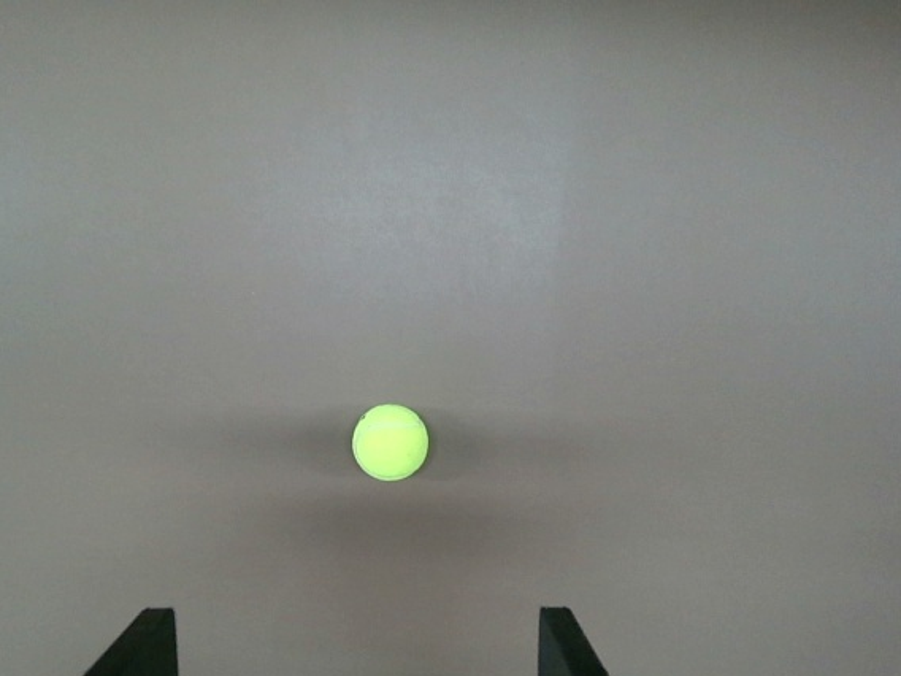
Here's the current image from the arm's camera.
For the jaws to reach the tennis ball, they need to travel 0.4 centimetres right, 0.0 centimetres up and 29.1 centimetres forward.
